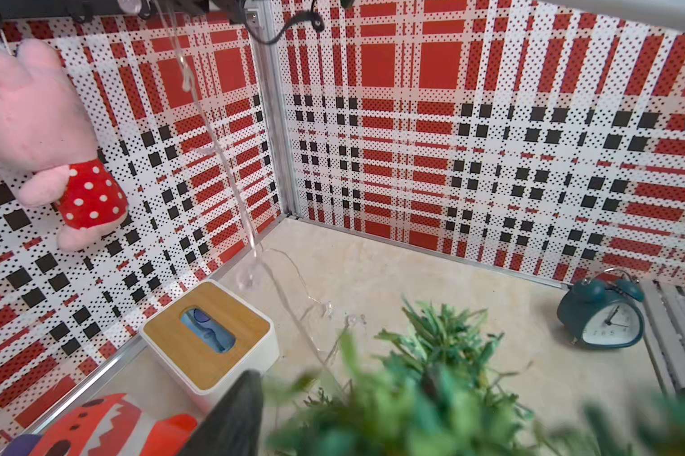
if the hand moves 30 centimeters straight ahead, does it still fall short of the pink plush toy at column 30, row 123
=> nope
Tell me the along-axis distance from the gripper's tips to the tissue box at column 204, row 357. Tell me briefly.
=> Looks like 21.9 centimeters.
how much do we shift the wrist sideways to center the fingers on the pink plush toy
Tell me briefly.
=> About 29.7 centimeters to the left.
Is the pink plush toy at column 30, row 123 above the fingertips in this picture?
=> Yep.
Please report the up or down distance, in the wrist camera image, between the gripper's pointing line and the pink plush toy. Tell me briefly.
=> Estimate: 2.9 centimeters up.
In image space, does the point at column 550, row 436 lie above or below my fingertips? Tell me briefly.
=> In the image, the point at column 550, row 436 is below the fingertips.
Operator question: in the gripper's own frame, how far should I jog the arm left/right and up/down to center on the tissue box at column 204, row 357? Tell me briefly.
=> Shift 18.1 centimeters to the left and 25.8 centimeters down.
